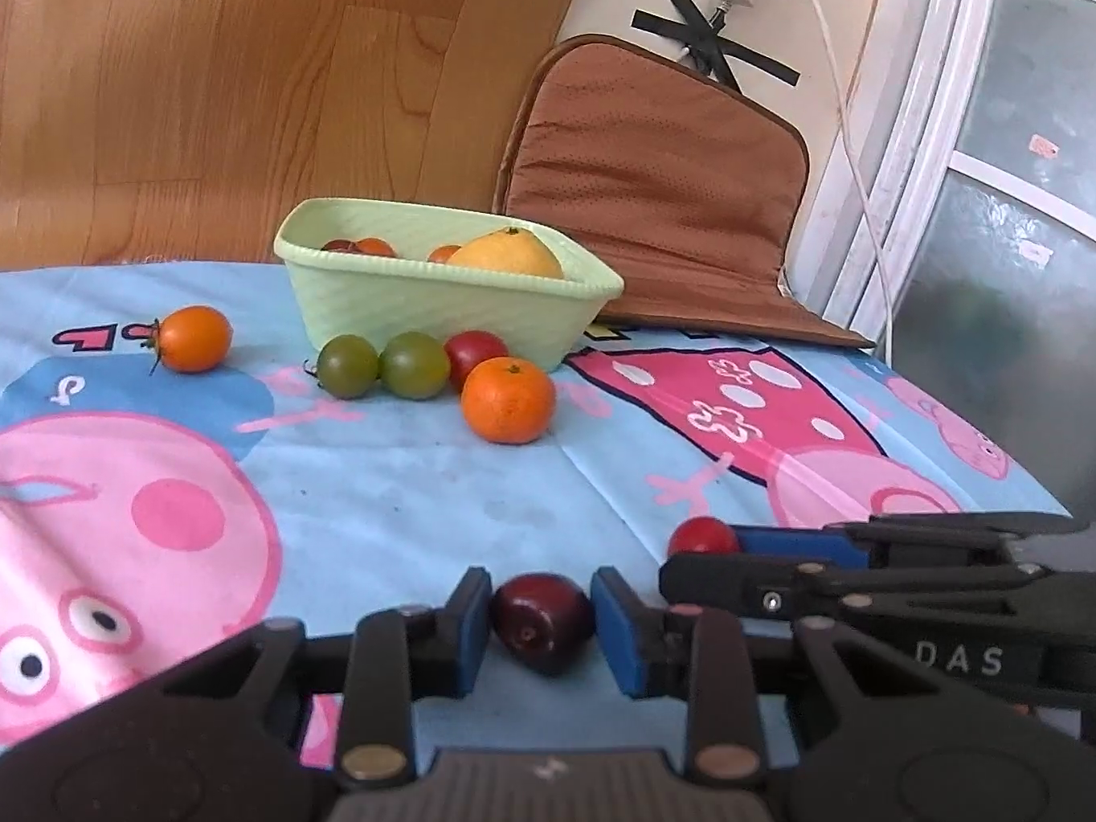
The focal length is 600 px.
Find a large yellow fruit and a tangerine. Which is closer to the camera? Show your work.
Large yellow fruit: at (510, 248), depth: about 29.3 cm
Tangerine: at (510, 397), depth: about 23.3 cm
Compare the depths: 23.3 < 29.3
Answer: tangerine
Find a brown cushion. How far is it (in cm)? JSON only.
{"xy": [653, 165], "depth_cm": 52.5}
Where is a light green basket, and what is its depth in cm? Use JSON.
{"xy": [376, 299], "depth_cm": 25.6}
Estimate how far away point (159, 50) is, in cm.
29.0
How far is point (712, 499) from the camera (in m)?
0.247
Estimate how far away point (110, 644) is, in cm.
11.4
